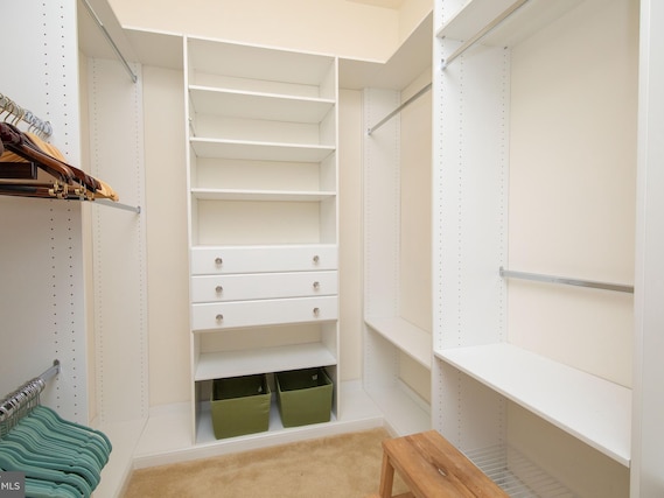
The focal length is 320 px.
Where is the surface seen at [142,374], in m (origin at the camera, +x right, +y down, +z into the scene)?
(-1.23, 0.81, 2.01)

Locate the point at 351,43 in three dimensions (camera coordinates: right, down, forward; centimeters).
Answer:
(14, -147, 230)

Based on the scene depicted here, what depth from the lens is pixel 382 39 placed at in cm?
238

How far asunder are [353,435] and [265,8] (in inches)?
110

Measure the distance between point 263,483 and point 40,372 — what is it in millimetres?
1125

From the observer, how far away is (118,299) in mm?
1957

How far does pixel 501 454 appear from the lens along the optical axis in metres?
1.61

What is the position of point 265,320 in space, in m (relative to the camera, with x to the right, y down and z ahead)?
(-0.39, 0.41, 1.83)

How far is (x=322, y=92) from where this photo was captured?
7.00ft

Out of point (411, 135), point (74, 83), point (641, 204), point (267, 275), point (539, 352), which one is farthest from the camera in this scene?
point (411, 135)

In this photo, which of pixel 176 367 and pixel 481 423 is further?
pixel 176 367

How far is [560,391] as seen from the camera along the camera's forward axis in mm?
1138

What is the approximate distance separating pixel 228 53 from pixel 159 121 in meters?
0.63

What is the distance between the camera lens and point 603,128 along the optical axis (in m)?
1.21

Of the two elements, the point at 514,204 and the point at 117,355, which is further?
the point at 117,355

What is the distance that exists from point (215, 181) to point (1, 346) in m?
1.36

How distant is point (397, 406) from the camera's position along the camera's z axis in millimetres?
2223

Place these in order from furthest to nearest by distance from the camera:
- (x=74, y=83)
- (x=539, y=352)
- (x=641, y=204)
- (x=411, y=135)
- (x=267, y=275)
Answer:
1. (x=411, y=135)
2. (x=267, y=275)
3. (x=539, y=352)
4. (x=74, y=83)
5. (x=641, y=204)

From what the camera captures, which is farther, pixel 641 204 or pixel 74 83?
pixel 74 83

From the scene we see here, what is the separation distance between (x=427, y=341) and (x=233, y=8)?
2422 millimetres

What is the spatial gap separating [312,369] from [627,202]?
1.88 metres

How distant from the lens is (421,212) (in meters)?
2.16

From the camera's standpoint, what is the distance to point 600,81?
1.22 m
